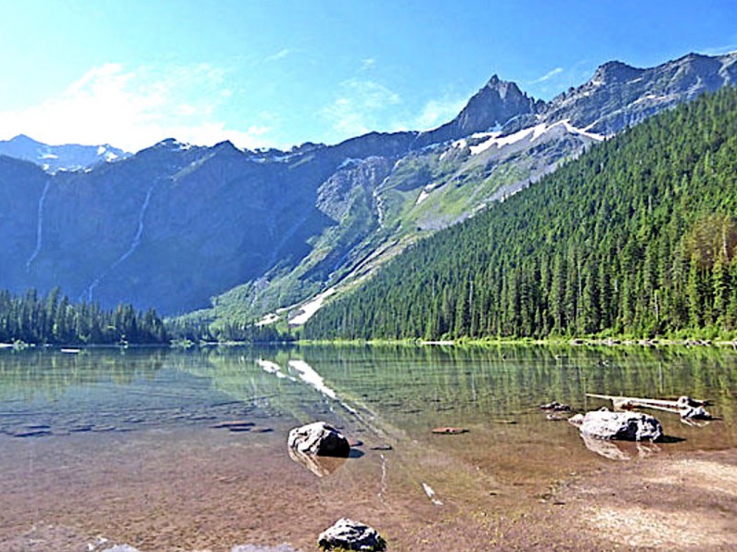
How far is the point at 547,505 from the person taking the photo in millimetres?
17554

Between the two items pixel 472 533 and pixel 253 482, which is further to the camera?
pixel 253 482

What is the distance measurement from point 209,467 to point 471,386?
3354 centimetres

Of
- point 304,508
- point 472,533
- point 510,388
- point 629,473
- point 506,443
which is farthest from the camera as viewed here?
point 510,388

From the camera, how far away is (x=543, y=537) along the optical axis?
14.8m

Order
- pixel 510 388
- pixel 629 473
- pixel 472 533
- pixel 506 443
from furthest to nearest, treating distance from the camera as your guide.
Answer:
pixel 510 388 → pixel 506 443 → pixel 629 473 → pixel 472 533

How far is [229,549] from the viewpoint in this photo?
14468 millimetres

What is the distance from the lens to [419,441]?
92.8 feet

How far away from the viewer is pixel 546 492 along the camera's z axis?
19.0m

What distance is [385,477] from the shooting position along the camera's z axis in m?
21.6

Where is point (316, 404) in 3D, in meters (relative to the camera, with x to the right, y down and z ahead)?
(-3.94, 9.79, 44.31)

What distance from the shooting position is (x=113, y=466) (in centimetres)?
2430

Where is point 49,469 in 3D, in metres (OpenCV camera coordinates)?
(-12.99, 7.89, 23.74)

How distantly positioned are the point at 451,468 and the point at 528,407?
1744 cm

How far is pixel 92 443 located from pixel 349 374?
48017 millimetres

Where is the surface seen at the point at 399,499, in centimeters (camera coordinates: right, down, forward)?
(98, 714, 1856)

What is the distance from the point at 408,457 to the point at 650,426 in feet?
39.2

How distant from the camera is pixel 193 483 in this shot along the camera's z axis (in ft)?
70.6

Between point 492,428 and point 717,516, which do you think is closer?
point 717,516

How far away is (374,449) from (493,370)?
4564 centimetres

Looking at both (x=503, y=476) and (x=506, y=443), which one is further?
(x=506, y=443)

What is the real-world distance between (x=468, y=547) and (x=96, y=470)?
1634cm

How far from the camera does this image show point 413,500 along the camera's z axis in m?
18.4
